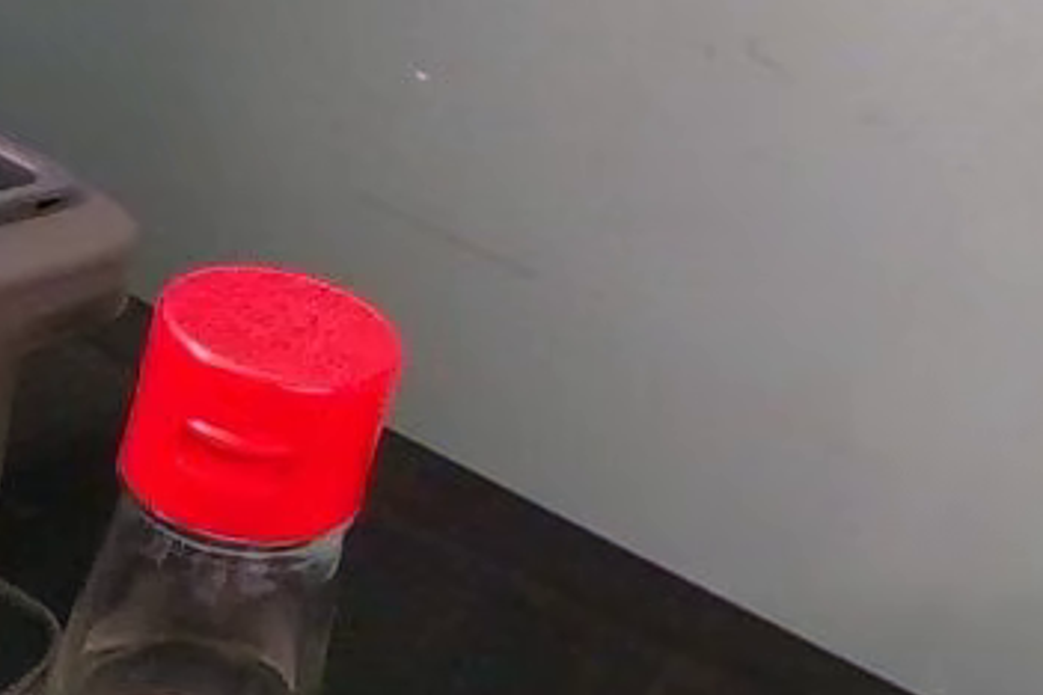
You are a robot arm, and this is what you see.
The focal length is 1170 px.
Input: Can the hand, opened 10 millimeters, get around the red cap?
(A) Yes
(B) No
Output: B
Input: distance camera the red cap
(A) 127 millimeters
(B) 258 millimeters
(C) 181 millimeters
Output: A
